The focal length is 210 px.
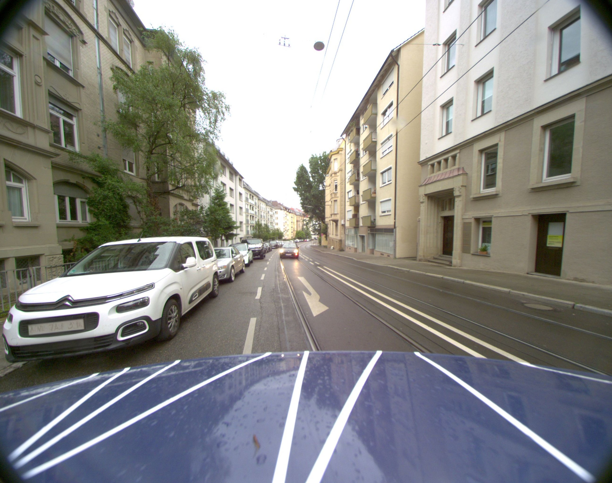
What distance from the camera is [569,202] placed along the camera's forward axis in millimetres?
7003

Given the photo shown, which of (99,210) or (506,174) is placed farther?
(99,210)

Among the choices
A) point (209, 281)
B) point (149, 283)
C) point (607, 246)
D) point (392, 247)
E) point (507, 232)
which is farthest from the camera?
point (392, 247)

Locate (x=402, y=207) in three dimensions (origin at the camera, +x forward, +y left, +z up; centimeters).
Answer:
(1694, -754, 286)

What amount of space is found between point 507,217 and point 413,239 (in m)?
8.55

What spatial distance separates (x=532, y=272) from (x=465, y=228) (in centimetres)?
323

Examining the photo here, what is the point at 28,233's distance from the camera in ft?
23.1

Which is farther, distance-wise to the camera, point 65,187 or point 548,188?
point 65,187

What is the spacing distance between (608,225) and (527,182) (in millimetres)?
2693

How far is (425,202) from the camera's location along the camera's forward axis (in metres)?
13.3

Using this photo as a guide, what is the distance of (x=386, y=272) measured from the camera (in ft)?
37.0

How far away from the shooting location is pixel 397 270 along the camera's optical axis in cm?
1152

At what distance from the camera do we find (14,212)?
701 centimetres

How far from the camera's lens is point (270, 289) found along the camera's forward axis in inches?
298

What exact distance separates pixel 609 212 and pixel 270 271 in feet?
41.3

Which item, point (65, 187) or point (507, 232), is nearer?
point (507, 232)

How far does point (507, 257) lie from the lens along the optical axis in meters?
8.80

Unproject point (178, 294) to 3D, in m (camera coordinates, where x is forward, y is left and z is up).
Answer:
(3.95, 2.36, -0.93)

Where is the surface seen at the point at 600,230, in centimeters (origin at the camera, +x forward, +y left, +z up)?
(630, -859, 40)

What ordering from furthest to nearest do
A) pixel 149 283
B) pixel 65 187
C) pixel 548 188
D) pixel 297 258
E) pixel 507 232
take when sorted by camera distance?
1. pixel 297 258
2. pixel 65 187
3. pixel 507 232
4. pixel 548 188
5. pixel 149 283

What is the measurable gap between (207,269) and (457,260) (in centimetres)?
1168

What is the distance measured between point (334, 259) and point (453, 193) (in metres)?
10.5

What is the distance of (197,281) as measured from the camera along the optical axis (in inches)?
192
